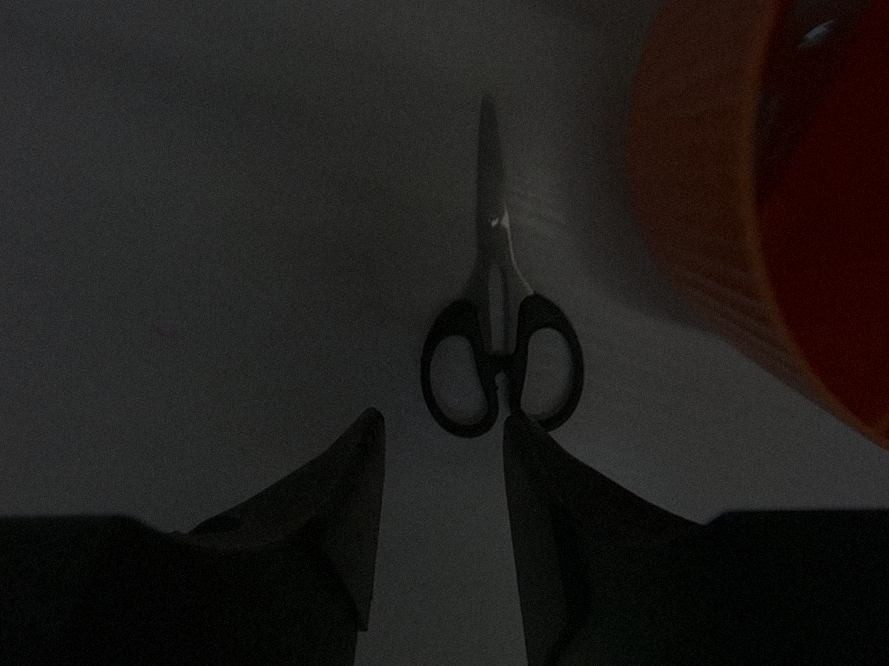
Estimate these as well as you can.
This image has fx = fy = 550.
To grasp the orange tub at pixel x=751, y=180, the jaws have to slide right.
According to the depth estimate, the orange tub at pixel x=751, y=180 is 9.9 centimeters from the camera.
